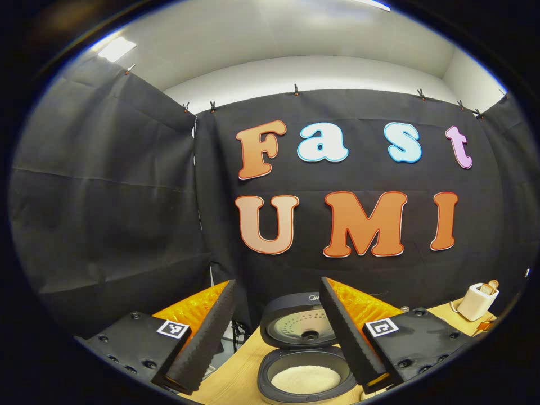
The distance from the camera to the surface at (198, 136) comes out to 40.3 inches.
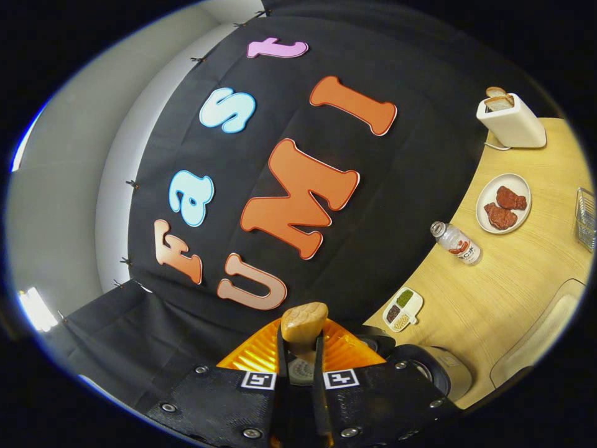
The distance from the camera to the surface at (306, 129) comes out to 22.3 inches.
